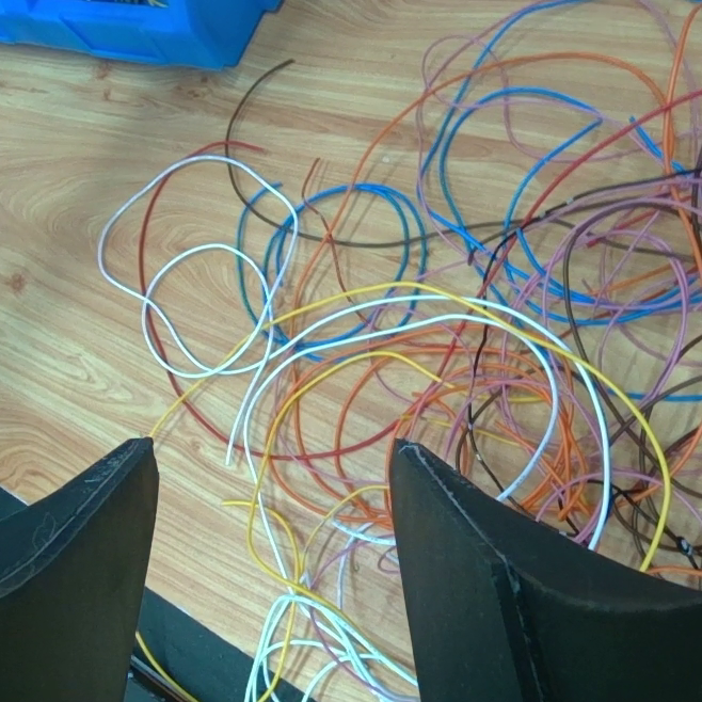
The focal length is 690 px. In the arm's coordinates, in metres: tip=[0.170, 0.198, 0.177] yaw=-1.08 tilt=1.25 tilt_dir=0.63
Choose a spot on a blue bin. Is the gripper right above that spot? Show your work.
Blue bin: pixel (193, 31)
Going straight down, the gripper lands at: (435, 539)
Offset right in the picture ≈ -0.097 m
Offset up in the picture ≈ 0.271 m
Picture right, in the arm's axes = (cos(yaw), sin(yaw)) = (cos(-1.08), sin(-1.08)) = (0.471, -0.882)
Picture up, in the arm's axes = (-sin(yaw), cos(yaw)) = (0.882, 0.471)
Move = offset right * picture right + offset up * picture up = -0.097 * (0.471, -0.882) + 0.271 * (0.882, 0.471) = (0.193, 0.213) m
New position = tip + move = (0.170, 0.198) + (0.193, 0.213) = (0.363, 0.411) m
Length of the move = sqrt(0.193^2 + 0.213^2) = 0.287 m
Lined up (within 0.02 m)? 0.287 >= 0.02, so no
